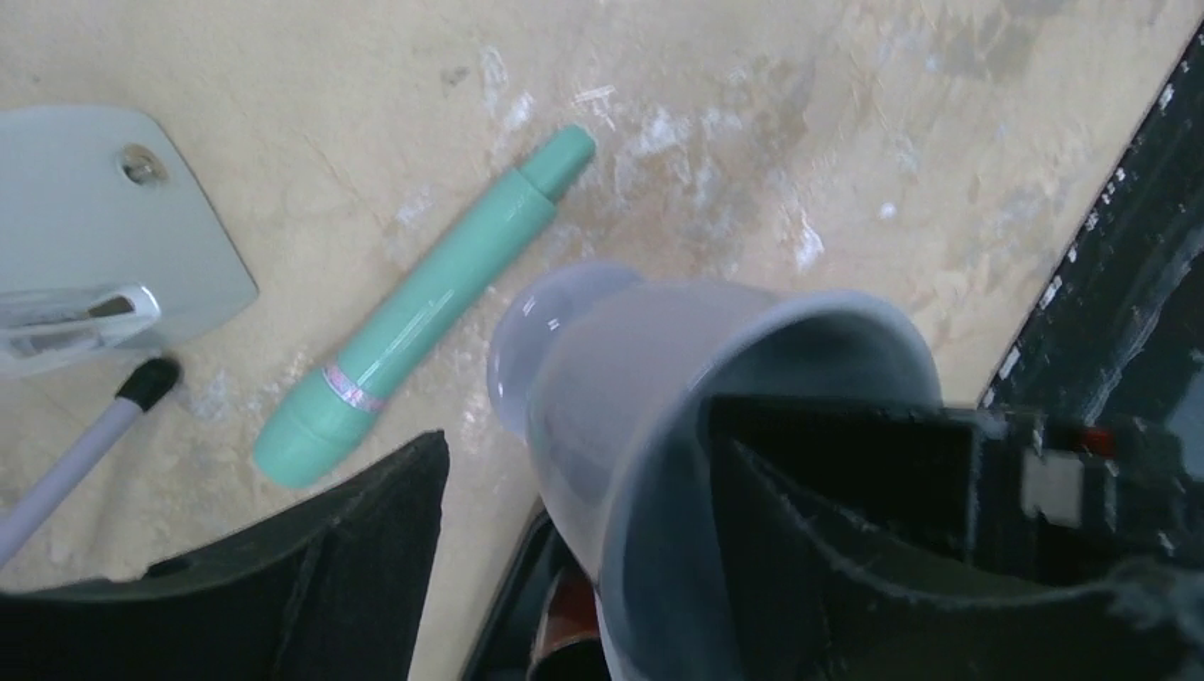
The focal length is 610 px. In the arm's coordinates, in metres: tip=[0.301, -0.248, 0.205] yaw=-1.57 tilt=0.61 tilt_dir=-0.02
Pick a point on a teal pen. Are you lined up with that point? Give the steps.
Teal pen: at (320, 424)
Where the gripper would land, going straight down: (588, 308)
Offset right in the picture: about -0.132 m
Offset up in the picture: about -0.051 m
Picture right, in the arm's axes = (cos(yaw), sin(yaw)) = (cos(-1.57), sin(-1.57)) = (0.001, -1.000)
Picture up, in the arm's axes = (-sin(yaw), cos(yaw)) = (1.000, 0.001)
Move = offset right * picture right + offset up * picture up = -0.132 * (0.001, -1.000) + (-0.051) * (1.000, 0.001) = (-0.051, 0.132) m
Target = tip + move = (0.301, -0.248) + (-0.051, 0.132) = (0.250, -0.116) m
Distance to move = sqrt((-0.051)^2 + 0.132^2) = 0.142 m
Lined up (within 0.02 m)? 0.142 >= 0.02, so no
